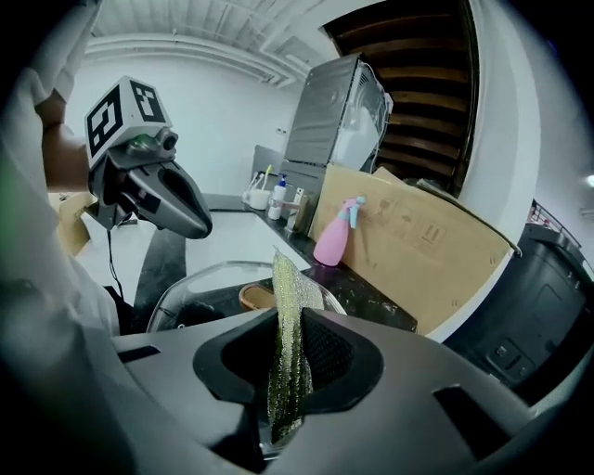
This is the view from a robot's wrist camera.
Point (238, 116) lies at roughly 164.0 cm from the camera.
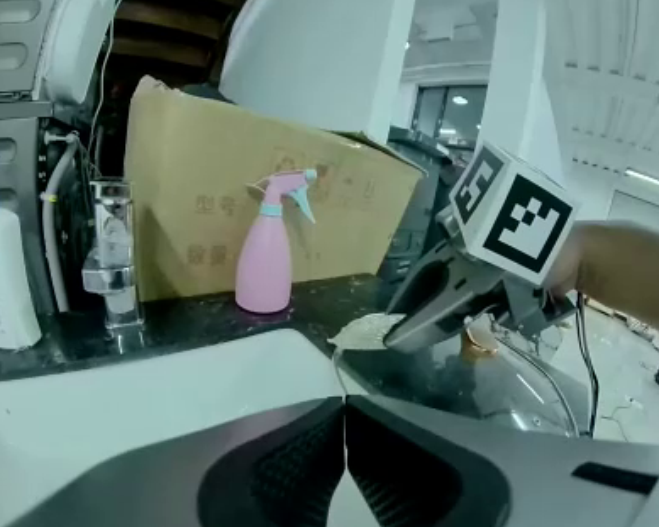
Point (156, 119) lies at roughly 25.3 cm from the camera.
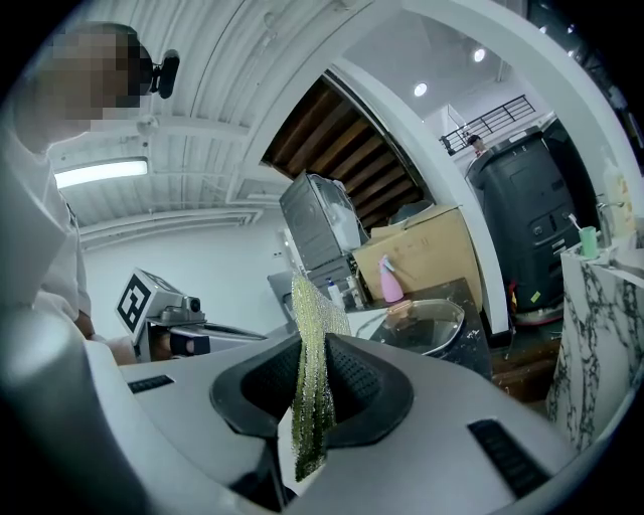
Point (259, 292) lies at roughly 240.1 cm from the camera.
